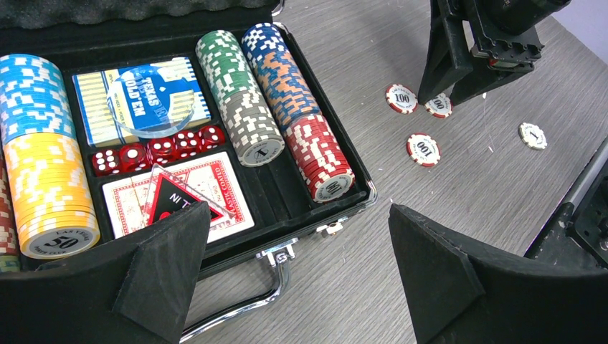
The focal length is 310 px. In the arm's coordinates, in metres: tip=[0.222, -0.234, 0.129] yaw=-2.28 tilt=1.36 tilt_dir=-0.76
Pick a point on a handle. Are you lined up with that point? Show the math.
Handle: pixel (279, 254)
Going straight down, the gripper lands at: (271, 250)
Error right in the picture ≈ 0.006 m
Error up in the picture ≈ -0.003 m
Picture right, in the arm's axes = (cos(yaw), sin(yaw)) = (cos(-2.28), sin(-2.28)) = (-0.651, -0.759)
Picture up, in the arm's axes = (-sin(yaw), cos(yaw)) = (0.759, -0.651)
Move = error right × picture right + error up × picture up = 0.006 × (-0.651, -0.759) + (-0.003) × (0.759, -0.651) = (-0.006, -0.003) m
Target = tip + move = (0.222, -0.234) + (-0.006, -0.003) = (0.216, -0.237) m
Length of the move = √((-0.006)² + (-0.003)²) = 0.007 m
Lined up (within 0.02 m)? 0.007 < 0.02, so yes
